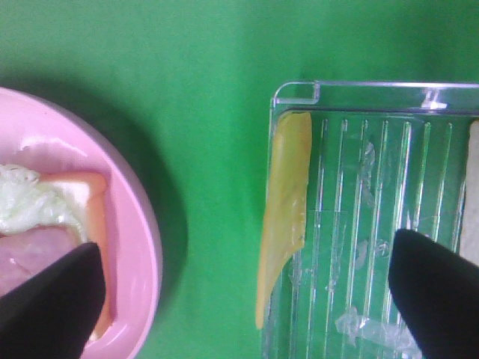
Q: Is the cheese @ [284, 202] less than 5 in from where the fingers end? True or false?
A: True.
